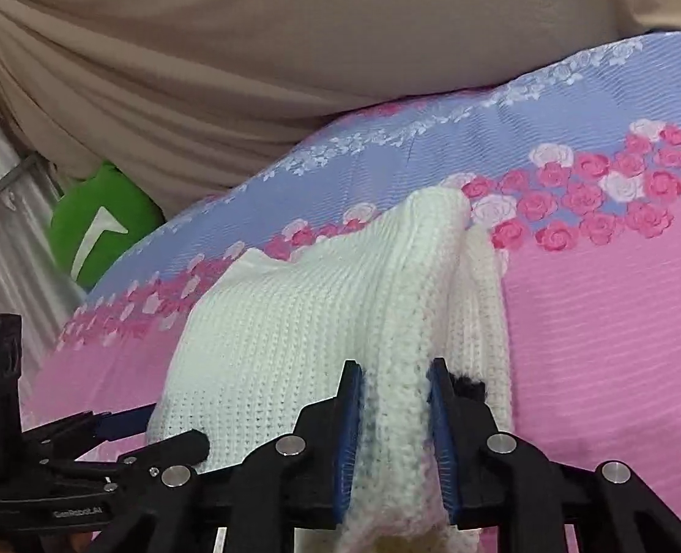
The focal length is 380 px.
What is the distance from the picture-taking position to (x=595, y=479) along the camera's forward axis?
58 mm

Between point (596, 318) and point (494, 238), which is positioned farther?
point (494, 238)

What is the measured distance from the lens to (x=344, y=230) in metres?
0.360

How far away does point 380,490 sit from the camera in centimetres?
10.1

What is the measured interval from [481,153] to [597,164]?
0.116 meters

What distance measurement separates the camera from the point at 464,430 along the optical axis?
8.2 centimetres

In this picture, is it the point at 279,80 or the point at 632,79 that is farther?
the point at 279,80

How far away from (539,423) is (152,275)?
59.0 centimetres

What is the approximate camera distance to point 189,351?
0.247 meters

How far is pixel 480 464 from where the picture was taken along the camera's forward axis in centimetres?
7.1

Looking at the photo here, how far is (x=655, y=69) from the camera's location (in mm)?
240

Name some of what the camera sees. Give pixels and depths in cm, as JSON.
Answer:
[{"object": "garment", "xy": [293, 333], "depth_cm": 20.1}, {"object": "green cushion", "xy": [98, 229], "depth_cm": 78.8}]

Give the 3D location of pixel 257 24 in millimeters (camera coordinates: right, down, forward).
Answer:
(-126, -340, 426)

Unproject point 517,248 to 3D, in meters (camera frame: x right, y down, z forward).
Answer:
(0.120, -0.019, 0.237)

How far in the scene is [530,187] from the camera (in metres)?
0.263

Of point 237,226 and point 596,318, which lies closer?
point 596,318

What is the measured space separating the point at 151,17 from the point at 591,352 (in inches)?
26.05

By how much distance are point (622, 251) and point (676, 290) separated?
0.152ft
